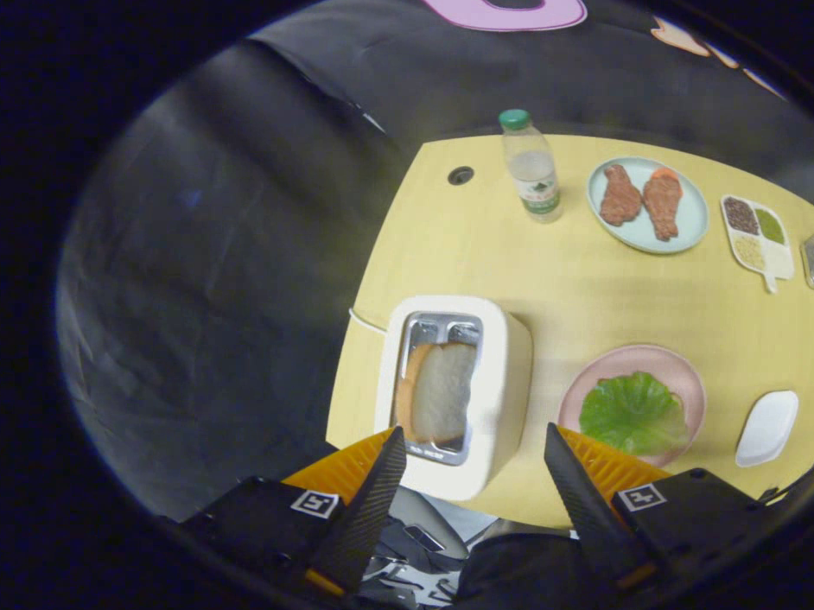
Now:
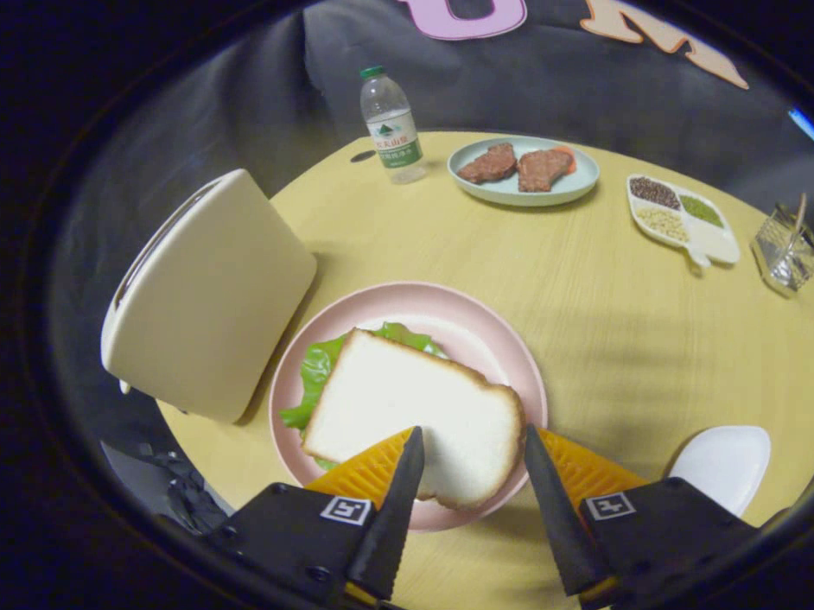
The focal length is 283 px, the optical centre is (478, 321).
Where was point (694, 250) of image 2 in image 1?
[768, 275]
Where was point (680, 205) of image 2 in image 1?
[758, 227]
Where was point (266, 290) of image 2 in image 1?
[524, 369]
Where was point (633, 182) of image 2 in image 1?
[726, 207]
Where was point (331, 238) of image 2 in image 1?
[516, 293]
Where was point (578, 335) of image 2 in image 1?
[711, 352]
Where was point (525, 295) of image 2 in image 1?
[683, 330]
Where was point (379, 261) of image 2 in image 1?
[580, 314]
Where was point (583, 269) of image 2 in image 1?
[710, 304]
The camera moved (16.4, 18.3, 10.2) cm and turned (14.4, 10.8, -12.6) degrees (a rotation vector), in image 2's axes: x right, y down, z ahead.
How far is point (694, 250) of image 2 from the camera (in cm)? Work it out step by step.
Match in image 1: (768, 275)
Lens distortion: too large to triangulate
Estimated depth: about 24.1 cm
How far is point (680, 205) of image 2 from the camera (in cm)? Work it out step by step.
Match in image 1: (758, 227)
Lens distortion: too large to triangulate
Estimated depth: about 28.5 cm
